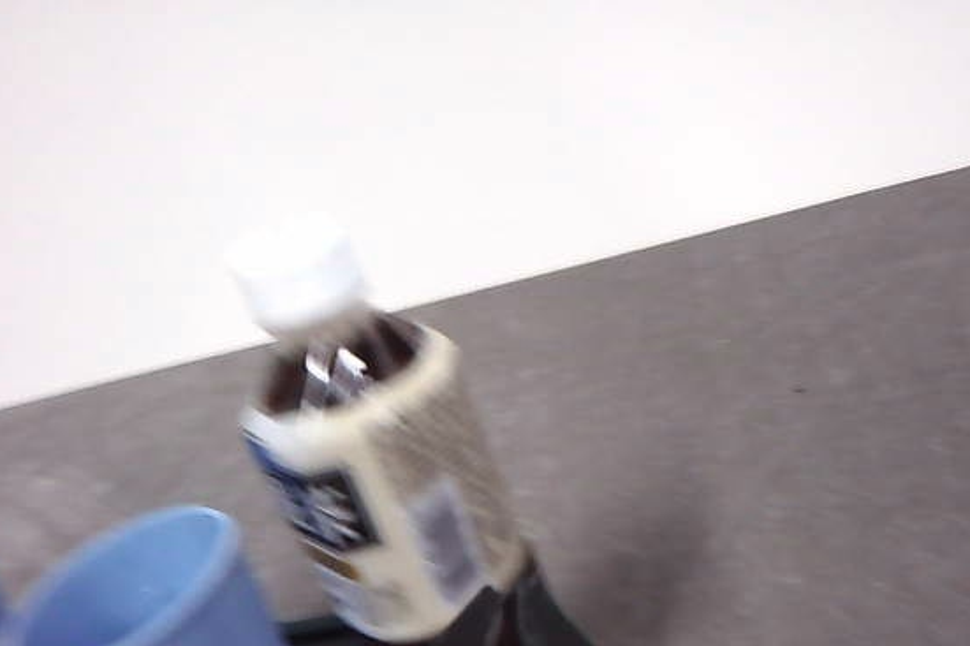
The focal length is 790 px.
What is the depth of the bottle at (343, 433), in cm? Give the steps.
Real size ≈ 6.1 cm
Opposite edges: (257, 463), (466, 393)
Size in pixels = √((466 - 257)² + (463 - 393)²) = 220 px
Depth = focal length · real size / size in pixels = 790 · 6.1 / 220 = 21.9 cm
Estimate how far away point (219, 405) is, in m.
0.69
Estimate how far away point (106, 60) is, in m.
0.67
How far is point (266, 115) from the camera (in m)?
0.68
